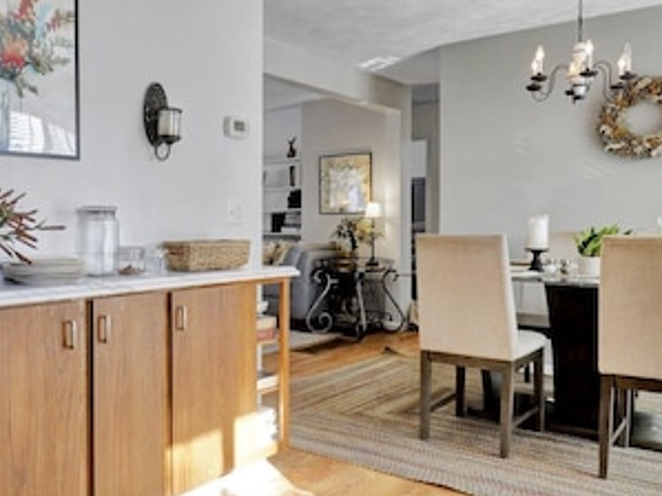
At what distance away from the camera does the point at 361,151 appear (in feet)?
25.4

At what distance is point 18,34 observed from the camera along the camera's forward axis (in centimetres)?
214

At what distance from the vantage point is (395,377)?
4.86m

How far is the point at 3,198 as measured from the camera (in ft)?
6.93

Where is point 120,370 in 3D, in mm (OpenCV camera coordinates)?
(-685, 398, 2113)

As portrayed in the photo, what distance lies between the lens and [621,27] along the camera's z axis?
5009 millimetres

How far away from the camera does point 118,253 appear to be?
242 centimetres

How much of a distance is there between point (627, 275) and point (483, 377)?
1323 millimetres

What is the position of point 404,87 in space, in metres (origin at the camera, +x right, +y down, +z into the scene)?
(0.71, -1.69, 7.27)

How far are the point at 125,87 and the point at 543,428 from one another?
2.70 metres

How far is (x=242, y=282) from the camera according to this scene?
8.72 feet

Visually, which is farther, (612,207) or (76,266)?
(612,207)

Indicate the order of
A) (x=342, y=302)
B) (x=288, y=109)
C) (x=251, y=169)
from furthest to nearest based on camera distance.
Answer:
(x=288, y=109), (x=342, y=302), (x=251, y=169)

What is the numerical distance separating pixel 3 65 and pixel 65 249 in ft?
2.23

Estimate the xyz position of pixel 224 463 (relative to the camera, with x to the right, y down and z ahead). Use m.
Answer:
(-0.42, 0.84, 2.61)

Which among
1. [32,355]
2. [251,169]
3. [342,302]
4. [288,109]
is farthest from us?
[288,109]

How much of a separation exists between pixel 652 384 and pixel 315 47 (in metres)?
3.63

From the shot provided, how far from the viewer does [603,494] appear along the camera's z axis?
9.60ft

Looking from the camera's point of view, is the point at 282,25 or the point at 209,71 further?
the point at 282,25

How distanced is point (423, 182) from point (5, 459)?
7.44 m

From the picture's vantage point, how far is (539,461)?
328 centimetres

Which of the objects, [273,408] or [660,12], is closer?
[273,408]

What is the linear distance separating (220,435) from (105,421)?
24.0 inches
